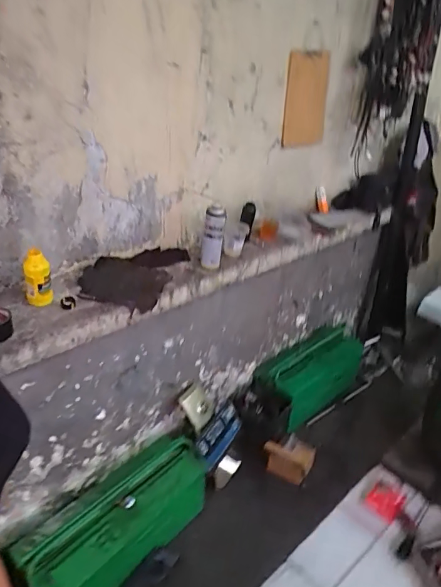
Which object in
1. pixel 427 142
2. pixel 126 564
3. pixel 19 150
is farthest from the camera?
pixel 427 142

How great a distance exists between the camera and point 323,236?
1.851 meters

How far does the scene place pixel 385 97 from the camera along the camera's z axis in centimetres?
182.1

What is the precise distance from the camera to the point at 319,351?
6.719 feet

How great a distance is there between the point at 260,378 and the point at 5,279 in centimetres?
107.5

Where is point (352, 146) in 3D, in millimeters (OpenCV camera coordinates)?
(560, -623, 1862)

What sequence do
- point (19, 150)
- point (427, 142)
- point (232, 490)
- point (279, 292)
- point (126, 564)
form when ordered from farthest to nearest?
point (427, 142), point (279, 292), point (232, 490), point (126, 564), point (19, 150)

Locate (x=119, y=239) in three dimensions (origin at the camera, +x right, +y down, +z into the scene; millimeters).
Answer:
(-317, -171, 1390)

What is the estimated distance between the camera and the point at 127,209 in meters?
1.357

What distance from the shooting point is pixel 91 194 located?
1283 mm

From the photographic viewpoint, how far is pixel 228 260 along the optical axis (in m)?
1.566

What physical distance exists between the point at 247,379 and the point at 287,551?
640mm

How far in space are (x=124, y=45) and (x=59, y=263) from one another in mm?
629

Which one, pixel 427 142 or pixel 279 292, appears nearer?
pixel 279 292

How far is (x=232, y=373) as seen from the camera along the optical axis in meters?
1.812

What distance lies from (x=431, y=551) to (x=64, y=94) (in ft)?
5.731

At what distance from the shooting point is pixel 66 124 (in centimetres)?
114.5

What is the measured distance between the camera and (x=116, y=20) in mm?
1140

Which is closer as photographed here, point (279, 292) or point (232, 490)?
point (232, 490)

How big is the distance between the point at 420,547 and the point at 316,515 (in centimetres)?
34.1

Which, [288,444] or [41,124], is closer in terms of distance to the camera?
[41,124]

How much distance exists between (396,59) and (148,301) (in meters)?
1.388

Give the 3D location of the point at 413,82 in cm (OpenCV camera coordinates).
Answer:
(80.0, -87.8, 183.2)
